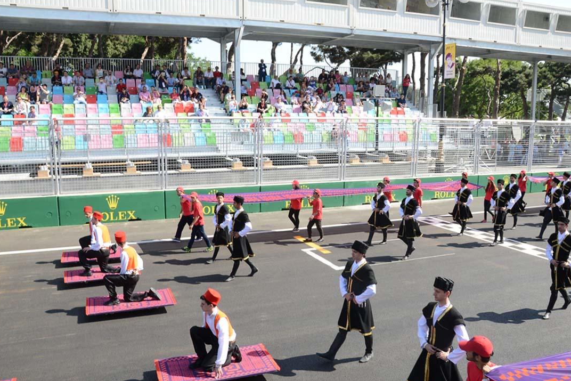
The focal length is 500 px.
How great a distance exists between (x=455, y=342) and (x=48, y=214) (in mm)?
13237

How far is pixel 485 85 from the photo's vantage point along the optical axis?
54.3 meters

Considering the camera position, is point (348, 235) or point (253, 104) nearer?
point (348, 235)

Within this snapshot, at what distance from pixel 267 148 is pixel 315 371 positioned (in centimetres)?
1209

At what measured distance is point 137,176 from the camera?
1661 centimetres

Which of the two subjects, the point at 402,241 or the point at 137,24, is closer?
the point at 402,241

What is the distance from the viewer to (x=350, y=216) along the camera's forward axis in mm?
17915

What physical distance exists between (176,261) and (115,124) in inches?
239

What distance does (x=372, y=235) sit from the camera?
13.8 m

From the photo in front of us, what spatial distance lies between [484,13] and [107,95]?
21.4 metres

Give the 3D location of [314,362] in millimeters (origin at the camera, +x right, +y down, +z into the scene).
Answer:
(417, 2460, 7109)

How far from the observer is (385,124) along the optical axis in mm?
20031

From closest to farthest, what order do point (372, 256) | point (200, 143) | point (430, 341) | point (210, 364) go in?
point (430, 341), point (210, 364), point (372, 256), point (200, 143)

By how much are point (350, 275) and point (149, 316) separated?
3.95 meters

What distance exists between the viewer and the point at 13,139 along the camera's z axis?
590 inches

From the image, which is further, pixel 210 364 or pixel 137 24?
pixel 137 24

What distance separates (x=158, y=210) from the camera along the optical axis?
16.9 m

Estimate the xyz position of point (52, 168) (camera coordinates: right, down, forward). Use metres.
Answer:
(-7.18, -0.67, 15.52)

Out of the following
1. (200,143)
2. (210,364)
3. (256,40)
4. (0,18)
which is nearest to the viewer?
(210,364)

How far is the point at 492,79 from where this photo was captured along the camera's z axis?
53.9 m

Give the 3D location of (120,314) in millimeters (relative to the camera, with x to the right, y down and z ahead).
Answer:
(-2901, 2186, 8807)

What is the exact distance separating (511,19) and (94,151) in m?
25.8

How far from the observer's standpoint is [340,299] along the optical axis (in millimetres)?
9584
